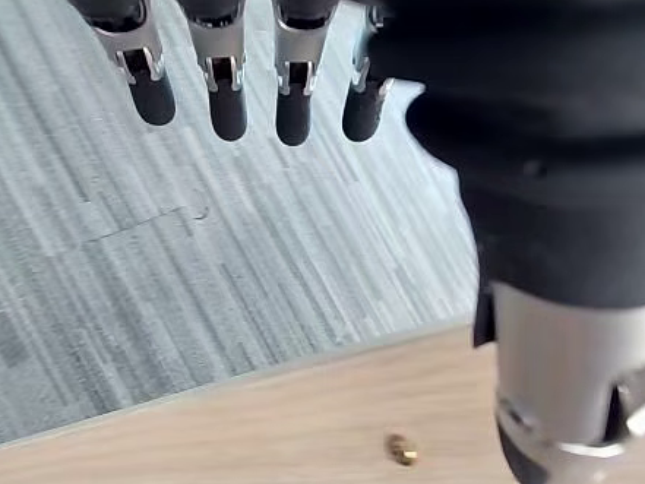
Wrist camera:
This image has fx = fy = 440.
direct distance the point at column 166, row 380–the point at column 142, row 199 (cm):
34.7
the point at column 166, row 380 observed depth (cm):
74.9
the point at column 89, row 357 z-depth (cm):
66.5
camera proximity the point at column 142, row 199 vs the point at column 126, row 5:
point at column 126, row 5
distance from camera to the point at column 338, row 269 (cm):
127.3
